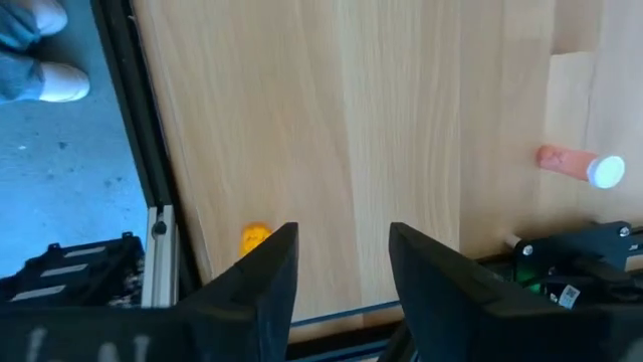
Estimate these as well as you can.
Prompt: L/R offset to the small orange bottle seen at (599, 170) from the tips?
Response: Right: 8.3 in

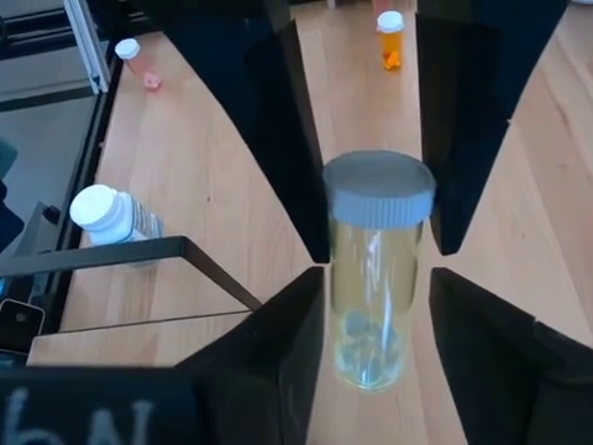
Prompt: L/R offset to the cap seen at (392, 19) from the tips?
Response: Right: 1.8 in

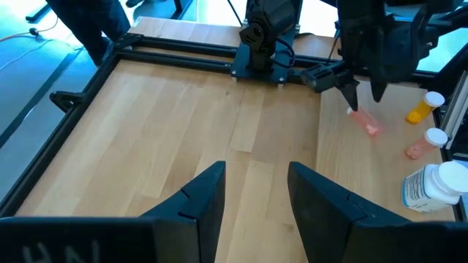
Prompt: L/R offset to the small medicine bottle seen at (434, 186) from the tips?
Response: Right: 9.5 in

